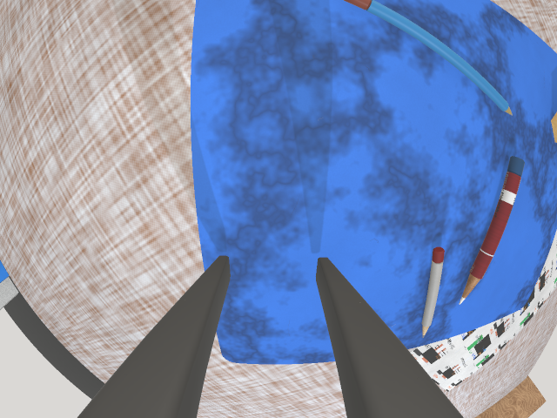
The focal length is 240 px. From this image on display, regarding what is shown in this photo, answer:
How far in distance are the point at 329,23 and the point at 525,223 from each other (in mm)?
230

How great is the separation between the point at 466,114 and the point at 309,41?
10.5 cm

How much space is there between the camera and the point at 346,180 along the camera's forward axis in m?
0.122

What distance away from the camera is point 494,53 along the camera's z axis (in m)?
0.092

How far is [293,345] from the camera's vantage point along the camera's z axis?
0.530 feet

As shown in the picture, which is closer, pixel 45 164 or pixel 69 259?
pixel 45 164

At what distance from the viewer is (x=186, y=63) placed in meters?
0.101

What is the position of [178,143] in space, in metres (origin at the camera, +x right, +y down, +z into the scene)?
(-0.053, -0.035, 0.115)

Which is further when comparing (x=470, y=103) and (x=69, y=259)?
(x=69, y=259)

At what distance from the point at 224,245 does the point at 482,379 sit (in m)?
0.497

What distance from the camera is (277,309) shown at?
149 mm

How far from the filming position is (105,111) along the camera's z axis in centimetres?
10.7

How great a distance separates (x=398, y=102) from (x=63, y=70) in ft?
0.700

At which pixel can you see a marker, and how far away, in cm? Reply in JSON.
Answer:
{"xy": [496, 224], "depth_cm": 12.3}

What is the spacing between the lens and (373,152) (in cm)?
11.7

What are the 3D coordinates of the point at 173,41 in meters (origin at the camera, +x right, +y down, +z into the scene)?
(-0.056, -0.089, 0.097)

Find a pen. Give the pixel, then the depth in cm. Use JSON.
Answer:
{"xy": [434, 46], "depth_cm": 9.1}

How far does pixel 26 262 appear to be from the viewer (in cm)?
14.3

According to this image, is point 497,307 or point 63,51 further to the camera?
point 497,307
